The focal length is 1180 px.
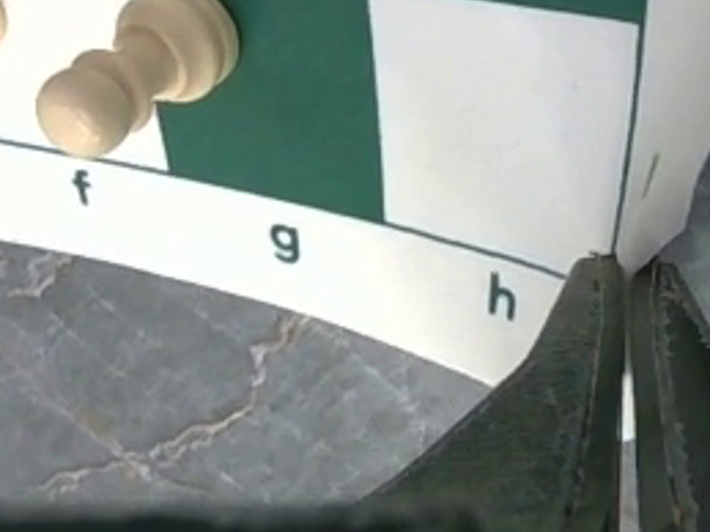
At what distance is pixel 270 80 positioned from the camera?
6.73 inches

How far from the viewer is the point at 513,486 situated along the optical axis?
0.266ft

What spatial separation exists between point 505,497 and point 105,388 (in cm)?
16.6

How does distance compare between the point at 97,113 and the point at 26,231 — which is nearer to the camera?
the point at 97,113

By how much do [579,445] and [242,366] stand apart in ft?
0.427

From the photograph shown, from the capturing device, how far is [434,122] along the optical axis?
16.1cm

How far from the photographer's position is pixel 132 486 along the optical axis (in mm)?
251

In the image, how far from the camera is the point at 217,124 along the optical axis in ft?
0.593

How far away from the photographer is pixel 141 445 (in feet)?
0.794

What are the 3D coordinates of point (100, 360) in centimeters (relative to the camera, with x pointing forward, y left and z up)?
(23.1, 4.3, -1.6)

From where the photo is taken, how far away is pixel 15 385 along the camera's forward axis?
248mm

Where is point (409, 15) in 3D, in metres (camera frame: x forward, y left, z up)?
(0.153, -0.007, 0.032)

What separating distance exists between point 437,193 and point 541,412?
0.250ft

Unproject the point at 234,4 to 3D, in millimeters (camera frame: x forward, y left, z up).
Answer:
(166, 16, 36)

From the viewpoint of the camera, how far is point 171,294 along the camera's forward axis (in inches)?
8.30

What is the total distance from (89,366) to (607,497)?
0.168 m

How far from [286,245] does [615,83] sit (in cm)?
6.5

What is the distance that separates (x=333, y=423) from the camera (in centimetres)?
21.2

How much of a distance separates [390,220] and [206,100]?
0.104 ft
